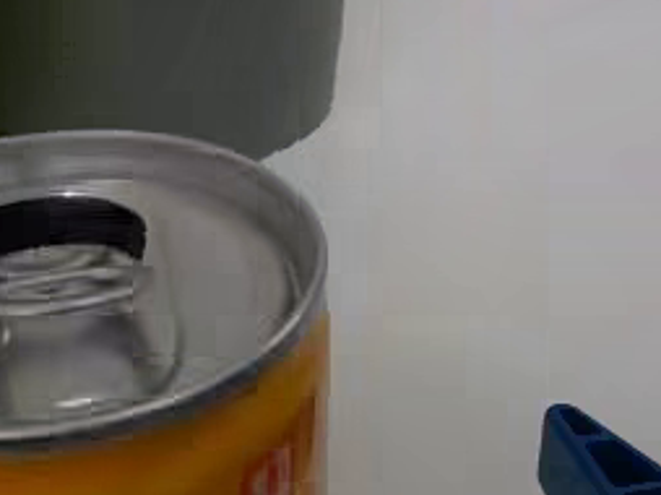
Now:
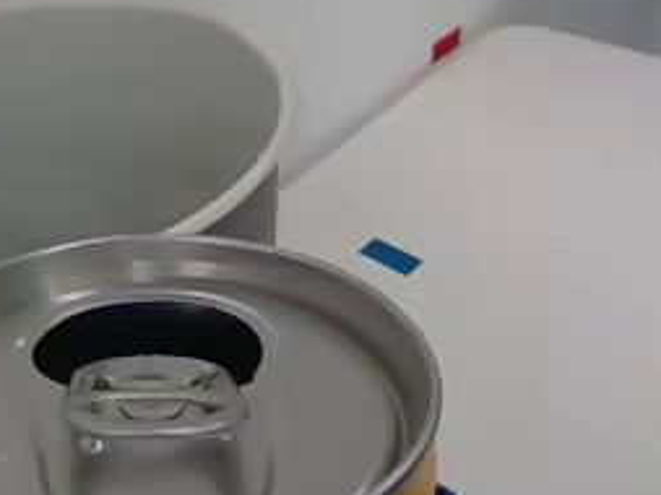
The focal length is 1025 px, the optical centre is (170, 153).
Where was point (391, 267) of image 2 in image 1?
out of view
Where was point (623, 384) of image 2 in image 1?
out of view
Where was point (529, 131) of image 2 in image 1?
out of view
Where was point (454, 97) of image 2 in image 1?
out of view
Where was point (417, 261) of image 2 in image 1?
out of view
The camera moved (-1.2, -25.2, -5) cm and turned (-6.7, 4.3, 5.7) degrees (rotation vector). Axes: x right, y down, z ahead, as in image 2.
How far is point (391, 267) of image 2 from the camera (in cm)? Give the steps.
Match in image 1: out of view, so can't triangulate
Depth ≈ 63.7 cm
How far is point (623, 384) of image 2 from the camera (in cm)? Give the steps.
Match in image 1: out of view, so can't triangulate
Depth ≈ 53.9 cm
